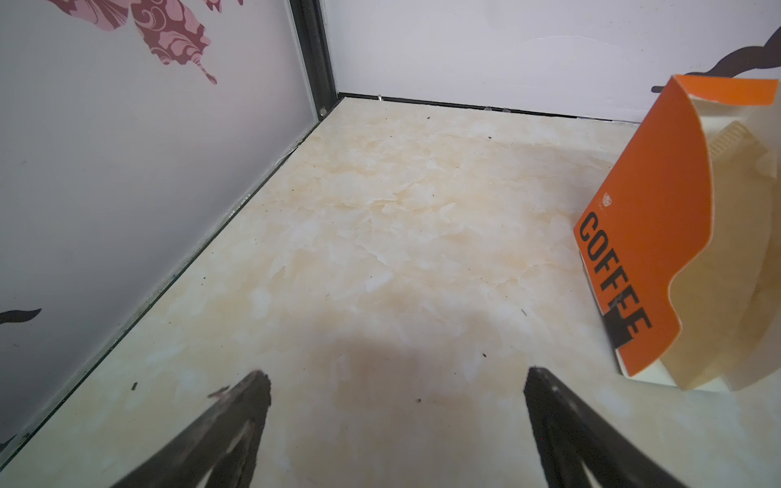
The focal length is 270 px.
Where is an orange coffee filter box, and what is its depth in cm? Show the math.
Pixel: (679, 224)
Edge pixels: (677, 75), (677, 386)
Apparent span = 386 - 75 = 311 px
True span ~ 15.8 cm
Distance = focal length * true span / apparent span = 270 * 15.8 / 311 = 13.7 cm
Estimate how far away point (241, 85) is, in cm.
31.8
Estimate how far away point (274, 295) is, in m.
0.20
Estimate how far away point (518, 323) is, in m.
0.18
